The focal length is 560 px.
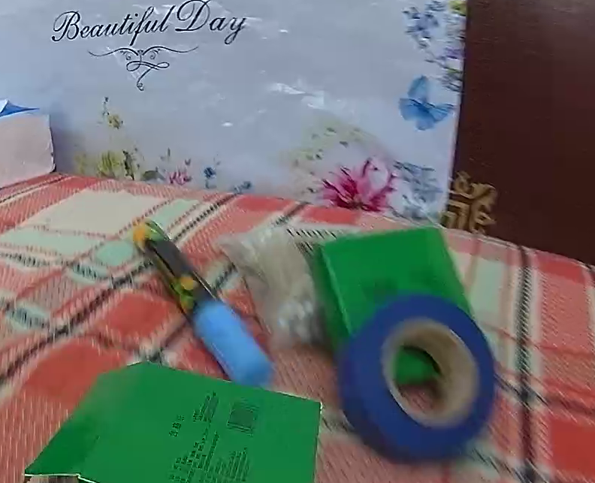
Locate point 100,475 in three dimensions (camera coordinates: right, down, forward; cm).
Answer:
(-4.5, 5.3, 11.3)

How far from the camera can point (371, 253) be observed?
0.222m

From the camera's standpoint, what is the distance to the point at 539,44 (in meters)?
0.346

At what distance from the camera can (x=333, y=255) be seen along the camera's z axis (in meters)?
0.216

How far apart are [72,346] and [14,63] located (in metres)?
0.362

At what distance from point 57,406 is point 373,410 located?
11.2 centimetres

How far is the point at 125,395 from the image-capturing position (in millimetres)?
141

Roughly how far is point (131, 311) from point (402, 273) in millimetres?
122

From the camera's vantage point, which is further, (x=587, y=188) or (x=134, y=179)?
(x=134, y=179)

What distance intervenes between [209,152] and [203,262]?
16.7 centimetres

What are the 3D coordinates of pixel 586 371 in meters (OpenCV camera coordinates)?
(0.142, 0.053, 0.239)

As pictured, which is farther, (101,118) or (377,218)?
(101,118)

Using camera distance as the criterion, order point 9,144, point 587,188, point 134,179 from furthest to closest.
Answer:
point 134,179
point 9,144
point 587,188

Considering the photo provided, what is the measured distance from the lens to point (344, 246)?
22.0 cm

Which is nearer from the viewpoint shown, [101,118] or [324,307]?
[324,307]

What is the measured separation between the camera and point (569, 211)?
0.373 meters

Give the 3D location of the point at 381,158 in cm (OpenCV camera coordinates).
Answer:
(6.2, -6.2, 40.5)

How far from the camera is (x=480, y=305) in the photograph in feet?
0.931

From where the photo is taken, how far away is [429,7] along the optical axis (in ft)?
1.180

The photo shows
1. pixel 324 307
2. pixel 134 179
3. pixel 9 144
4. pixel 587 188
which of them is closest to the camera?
pixel 324 307

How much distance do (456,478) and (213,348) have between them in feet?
0.341

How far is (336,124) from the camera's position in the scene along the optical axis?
0.406 m

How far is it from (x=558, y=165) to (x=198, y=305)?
0.914 feet
